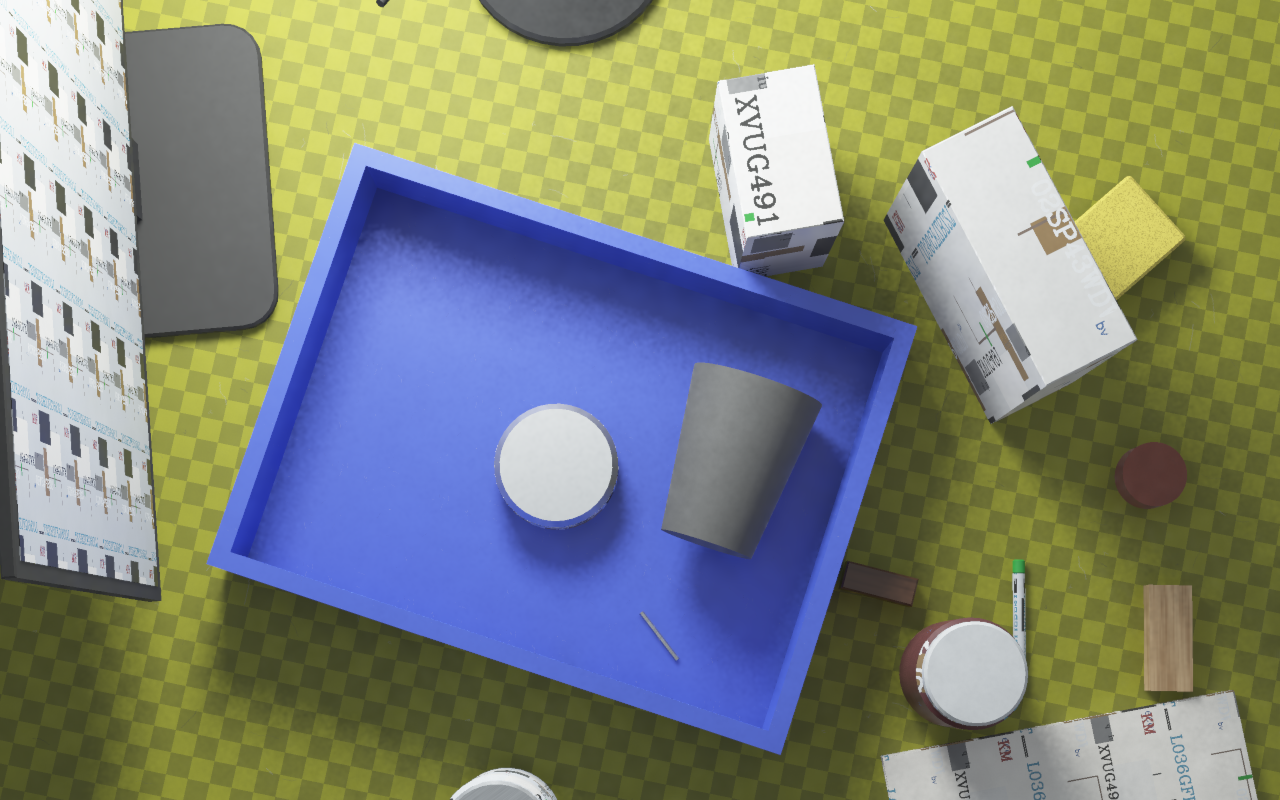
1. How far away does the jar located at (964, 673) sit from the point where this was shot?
1.50 meters
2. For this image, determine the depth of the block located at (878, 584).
1.60 meters
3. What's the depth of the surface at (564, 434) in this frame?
1.60 meters
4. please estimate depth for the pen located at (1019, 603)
1.61 meters
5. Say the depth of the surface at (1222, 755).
1.60 meters
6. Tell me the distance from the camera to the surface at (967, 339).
1.57 meters
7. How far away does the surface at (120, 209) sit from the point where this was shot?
1.51 meters
